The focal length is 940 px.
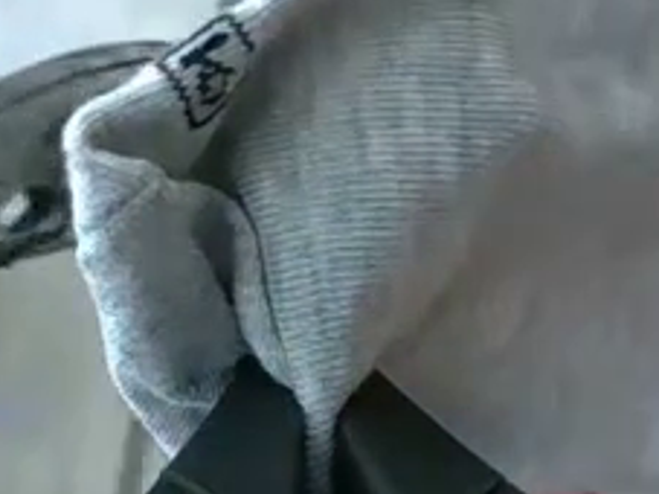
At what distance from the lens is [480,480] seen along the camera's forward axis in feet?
0.24

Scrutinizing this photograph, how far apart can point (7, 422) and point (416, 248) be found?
221.0cm

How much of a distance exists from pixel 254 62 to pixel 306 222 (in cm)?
1.7

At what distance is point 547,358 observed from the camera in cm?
11.4

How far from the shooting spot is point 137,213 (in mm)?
92

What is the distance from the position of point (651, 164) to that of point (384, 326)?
1.53 inches

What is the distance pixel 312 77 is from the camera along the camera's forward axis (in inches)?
3.83

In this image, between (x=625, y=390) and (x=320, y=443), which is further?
(x=625, y=390)

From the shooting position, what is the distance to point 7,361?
2.17 meters

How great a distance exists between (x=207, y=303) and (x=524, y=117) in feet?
0.13

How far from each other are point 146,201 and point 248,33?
0.02 metres

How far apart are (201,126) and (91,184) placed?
13mm

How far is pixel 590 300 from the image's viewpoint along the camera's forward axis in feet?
0.38

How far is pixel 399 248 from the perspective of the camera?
0.10m

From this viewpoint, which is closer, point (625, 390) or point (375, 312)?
point (375, 312)

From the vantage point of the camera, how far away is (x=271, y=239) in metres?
0.10

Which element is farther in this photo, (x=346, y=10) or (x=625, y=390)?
(x=625, y=390)

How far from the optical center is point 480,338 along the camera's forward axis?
109mm

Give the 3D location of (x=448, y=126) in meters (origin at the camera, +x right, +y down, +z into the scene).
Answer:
(0.012, -0.012, 0.097)

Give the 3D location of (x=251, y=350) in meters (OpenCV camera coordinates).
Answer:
(-0.009, 0.011, 0.100)

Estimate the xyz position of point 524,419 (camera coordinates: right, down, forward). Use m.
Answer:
(0.023, 0.020, 0.114)
